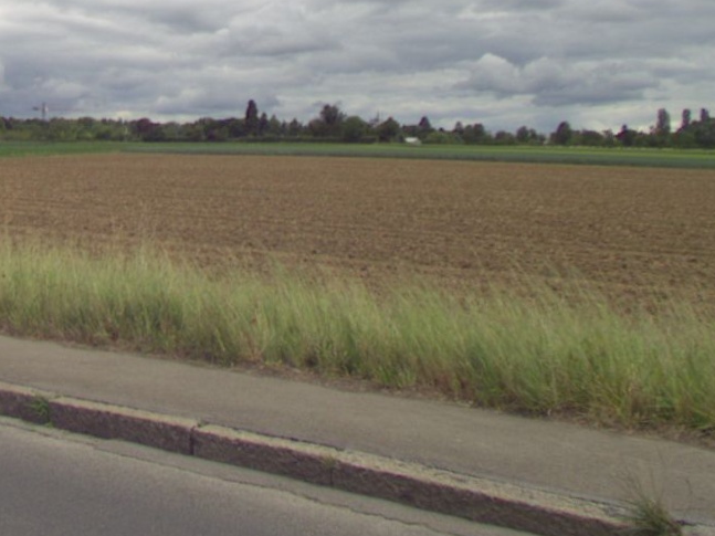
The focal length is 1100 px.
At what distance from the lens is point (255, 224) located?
1423 inches

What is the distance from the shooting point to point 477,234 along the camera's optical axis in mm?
35312

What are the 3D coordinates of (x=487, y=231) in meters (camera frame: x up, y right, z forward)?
(1.17, 3.90, 36.94)

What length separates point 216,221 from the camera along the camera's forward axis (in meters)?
37.1

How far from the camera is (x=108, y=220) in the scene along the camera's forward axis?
3623cm

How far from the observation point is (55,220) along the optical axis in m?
35.6

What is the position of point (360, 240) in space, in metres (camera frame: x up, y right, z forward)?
(0.76, 0.02, 32.19)

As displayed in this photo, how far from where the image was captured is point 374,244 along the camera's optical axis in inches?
1234

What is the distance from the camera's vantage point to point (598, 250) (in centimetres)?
3161

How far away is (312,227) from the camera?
3663cm

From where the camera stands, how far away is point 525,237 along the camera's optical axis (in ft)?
116
